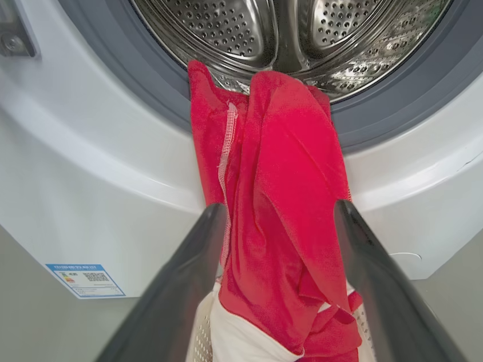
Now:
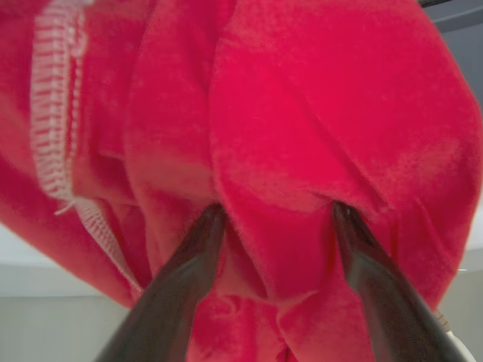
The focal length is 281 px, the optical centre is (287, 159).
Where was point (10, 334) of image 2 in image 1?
[96, 312]
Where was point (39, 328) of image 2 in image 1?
[117, 308]
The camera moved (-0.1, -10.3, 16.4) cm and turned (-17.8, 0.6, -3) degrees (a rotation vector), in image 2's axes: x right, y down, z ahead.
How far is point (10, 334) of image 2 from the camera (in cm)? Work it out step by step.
Same point in image 1: (96, 312)
Lens distortion: too large to triangulate
Depth: about 26.8 cm
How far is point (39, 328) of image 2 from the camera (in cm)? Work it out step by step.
Same point in image 1: (117, 308)
Lens distortion: too large to triangulate
Depth: about 27.5 cm
